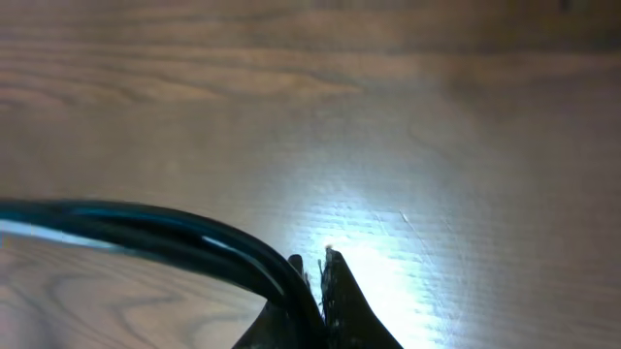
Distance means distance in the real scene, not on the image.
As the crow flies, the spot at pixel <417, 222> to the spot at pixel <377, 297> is 63 mm.
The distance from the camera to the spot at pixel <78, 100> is 295 mm.
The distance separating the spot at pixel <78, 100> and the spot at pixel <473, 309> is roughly 371 mm.
